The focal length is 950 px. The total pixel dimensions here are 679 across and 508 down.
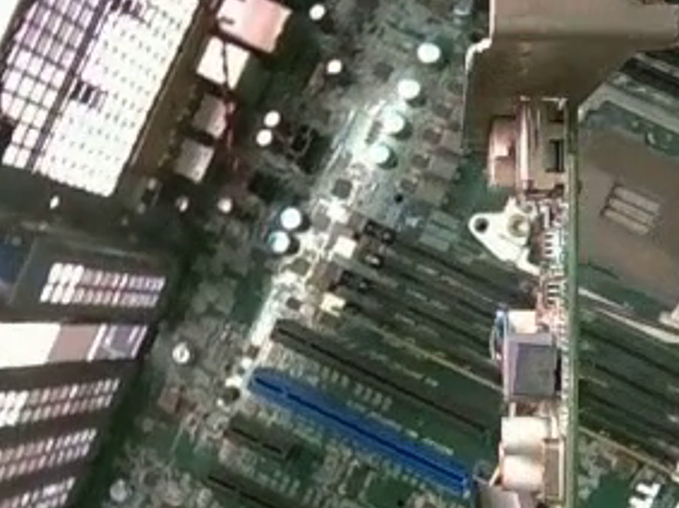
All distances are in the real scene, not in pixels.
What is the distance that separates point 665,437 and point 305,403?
13.3 cm

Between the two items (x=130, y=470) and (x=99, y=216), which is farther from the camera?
(x=130, y=470)

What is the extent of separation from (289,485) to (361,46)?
16.8 centimetres

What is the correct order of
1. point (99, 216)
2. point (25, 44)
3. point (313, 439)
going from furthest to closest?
point (313, 439) → point (99, 216) → point (25, 44)

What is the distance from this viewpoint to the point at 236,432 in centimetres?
35.5

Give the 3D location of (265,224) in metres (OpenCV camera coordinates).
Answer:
(-0.027, -0.011, 0.369)

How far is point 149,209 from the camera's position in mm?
360

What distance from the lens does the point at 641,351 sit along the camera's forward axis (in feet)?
1.091

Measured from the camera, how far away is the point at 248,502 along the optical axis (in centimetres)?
35.5

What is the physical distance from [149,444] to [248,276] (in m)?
0.075

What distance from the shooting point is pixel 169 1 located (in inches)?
12.70

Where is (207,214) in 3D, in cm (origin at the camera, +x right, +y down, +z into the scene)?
(-4.9, -1.4, 37.3)

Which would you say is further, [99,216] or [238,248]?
[238,248]

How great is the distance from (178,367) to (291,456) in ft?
0.184

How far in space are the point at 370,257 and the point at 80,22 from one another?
12.6 cm

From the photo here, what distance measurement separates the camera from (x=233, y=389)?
0.364 metres

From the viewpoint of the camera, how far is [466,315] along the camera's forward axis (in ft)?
1.139

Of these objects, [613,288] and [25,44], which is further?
[613,288]

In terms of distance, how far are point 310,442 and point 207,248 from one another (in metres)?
0.084

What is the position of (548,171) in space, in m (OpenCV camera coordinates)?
(0.031, -0.012, 0.139)

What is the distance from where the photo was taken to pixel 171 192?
368 millimetres

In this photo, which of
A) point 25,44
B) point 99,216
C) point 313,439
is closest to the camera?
point 25,44

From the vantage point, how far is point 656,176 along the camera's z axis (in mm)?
337
